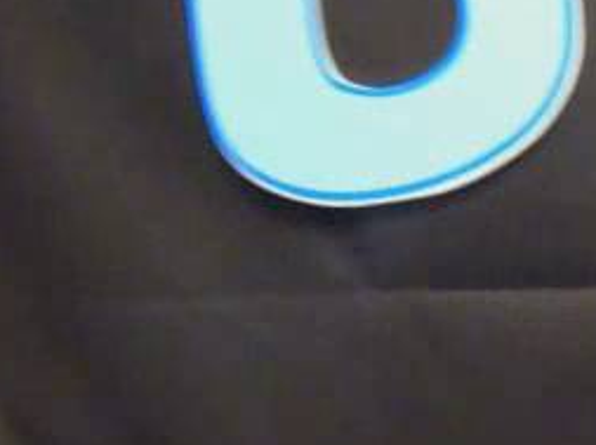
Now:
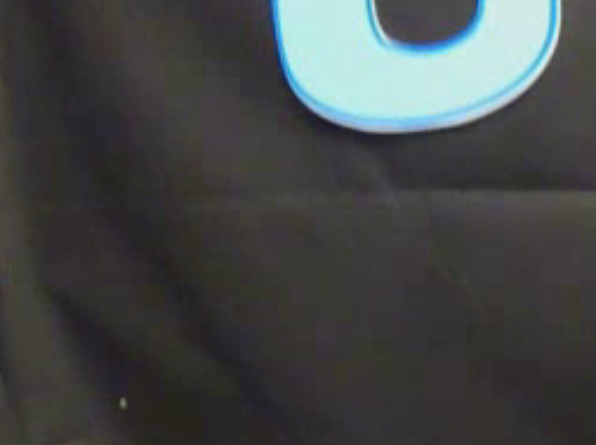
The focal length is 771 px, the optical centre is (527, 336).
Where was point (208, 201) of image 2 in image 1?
[142, 300]
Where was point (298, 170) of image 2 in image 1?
[243, 262]
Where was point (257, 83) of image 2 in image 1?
[183, 145]
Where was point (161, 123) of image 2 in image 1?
[83, 201]
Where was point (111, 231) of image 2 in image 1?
[46, 334]
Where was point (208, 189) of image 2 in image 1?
[141, 284]
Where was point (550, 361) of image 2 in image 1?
out of view
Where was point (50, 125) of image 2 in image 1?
out of view
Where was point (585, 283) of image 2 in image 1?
out of view
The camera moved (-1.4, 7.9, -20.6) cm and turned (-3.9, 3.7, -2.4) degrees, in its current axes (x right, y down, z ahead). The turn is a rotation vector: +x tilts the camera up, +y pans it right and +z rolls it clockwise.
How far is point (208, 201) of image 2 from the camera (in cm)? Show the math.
Match in image 1: (142, 300)
Lens distortion: too large to triangulate
Depth ≈ 77.3 cm
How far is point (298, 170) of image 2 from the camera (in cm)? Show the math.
Match in image 1: (243, 262)
Lens distortion: too large to triangulate
Depth ≈ 72.7 cm
